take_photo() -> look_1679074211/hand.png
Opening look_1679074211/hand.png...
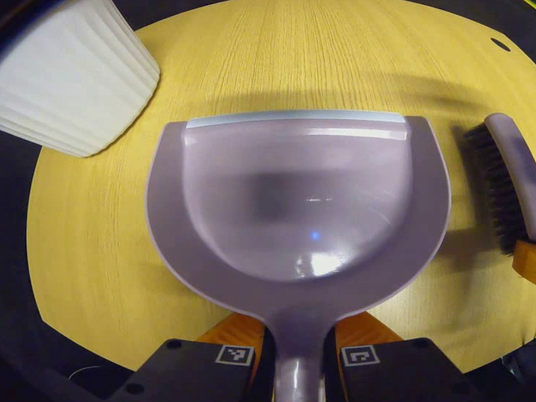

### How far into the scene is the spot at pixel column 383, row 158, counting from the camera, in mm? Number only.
146

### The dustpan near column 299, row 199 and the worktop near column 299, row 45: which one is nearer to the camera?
dustpan

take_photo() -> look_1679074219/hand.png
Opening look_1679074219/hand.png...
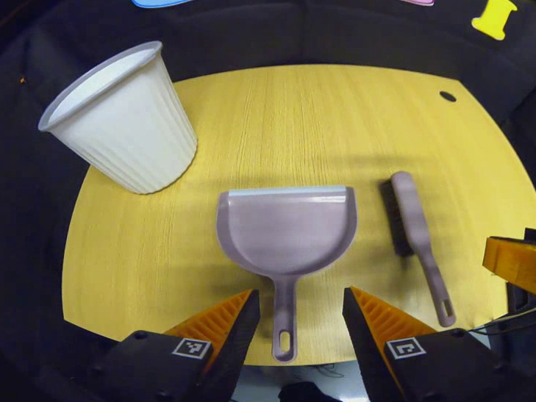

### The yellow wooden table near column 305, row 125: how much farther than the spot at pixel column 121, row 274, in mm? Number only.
75

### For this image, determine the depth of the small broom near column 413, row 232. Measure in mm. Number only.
249

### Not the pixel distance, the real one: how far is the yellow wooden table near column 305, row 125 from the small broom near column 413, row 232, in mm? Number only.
271

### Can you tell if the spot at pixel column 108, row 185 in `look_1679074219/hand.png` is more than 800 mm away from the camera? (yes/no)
no

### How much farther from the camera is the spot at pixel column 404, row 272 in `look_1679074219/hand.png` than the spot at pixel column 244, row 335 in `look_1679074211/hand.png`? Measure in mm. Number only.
173

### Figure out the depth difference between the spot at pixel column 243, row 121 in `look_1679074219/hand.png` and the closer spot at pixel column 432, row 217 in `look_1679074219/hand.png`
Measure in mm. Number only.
128

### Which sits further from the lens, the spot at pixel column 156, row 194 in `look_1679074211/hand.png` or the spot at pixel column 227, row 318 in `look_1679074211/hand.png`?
spot at pixel column 156, row 194 in `look_1679074211/hand.png`

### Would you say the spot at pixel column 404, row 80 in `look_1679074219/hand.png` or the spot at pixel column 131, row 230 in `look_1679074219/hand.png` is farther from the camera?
spot at pixel column 404, row 80 in `look_1679074219/hand.png`

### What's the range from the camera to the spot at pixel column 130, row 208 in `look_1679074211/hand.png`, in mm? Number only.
204

